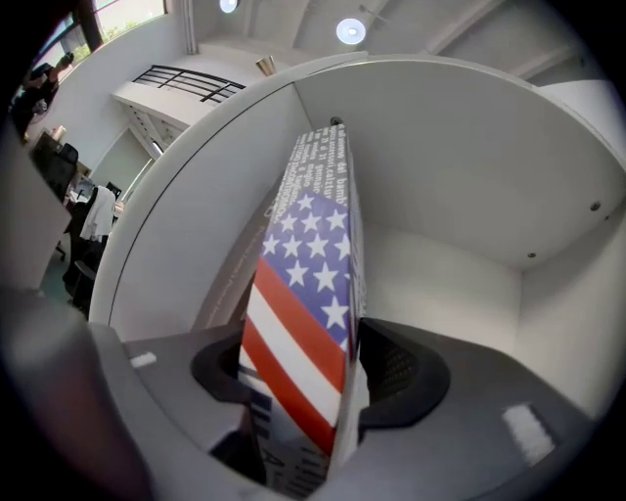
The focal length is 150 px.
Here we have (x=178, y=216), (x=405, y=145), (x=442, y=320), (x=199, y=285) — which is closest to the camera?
(x=178, y=216)

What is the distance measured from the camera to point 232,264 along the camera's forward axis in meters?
0.105

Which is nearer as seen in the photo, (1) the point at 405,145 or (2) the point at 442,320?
(1) the point at 405,145

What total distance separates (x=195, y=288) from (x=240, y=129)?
12.5 centimetres

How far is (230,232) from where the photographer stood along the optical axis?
108 millimetres

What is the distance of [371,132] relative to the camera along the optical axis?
126mm

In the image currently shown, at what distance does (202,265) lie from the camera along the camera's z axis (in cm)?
9.5

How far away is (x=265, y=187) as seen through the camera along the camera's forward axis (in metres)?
0.123

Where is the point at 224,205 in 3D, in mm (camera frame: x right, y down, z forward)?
(-67, -32, 98)

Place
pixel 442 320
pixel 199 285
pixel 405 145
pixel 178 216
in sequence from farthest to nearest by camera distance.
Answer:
1. pixel 442 320
2. pixel 405 145
3. pixel 199 285
4. pixel 178 216

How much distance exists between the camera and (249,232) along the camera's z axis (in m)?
0.113

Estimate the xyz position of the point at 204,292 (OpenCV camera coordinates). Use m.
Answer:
(-0.088, 0.035, 0.100)

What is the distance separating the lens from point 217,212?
0.095m

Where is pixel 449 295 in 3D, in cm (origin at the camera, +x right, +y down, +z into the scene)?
(21.2, 7.3, 17.9)

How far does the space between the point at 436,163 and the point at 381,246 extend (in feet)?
0.521

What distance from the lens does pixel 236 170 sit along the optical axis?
0.097m

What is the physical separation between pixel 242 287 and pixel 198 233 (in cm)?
4.9

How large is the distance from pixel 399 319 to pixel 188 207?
28.1 cm

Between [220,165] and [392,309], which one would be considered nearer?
[220,165]

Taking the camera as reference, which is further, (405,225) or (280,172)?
(405,225)

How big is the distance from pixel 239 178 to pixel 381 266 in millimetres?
237

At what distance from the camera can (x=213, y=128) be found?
0.237 ft

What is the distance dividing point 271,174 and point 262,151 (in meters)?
0.022
